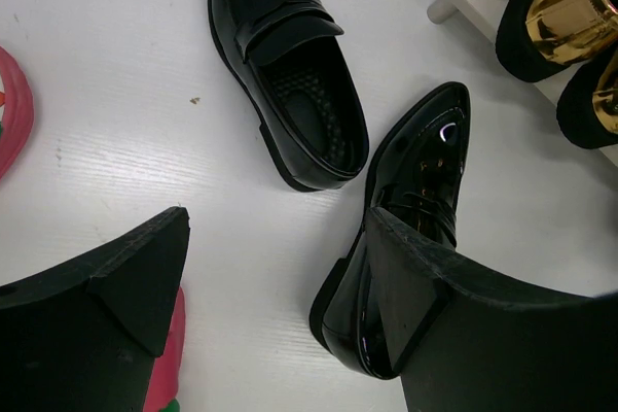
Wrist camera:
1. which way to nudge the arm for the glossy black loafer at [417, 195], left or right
Right
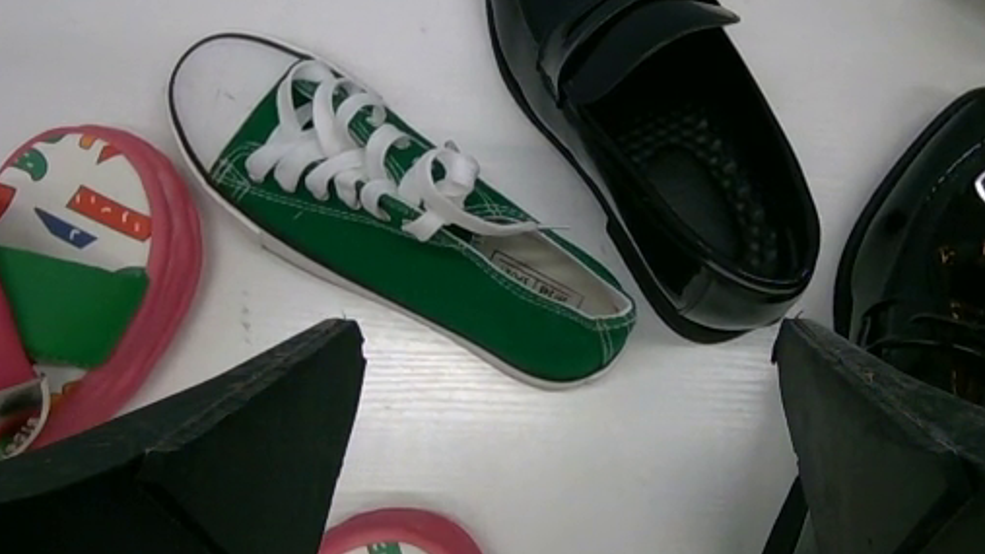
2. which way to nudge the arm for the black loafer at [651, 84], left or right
Right
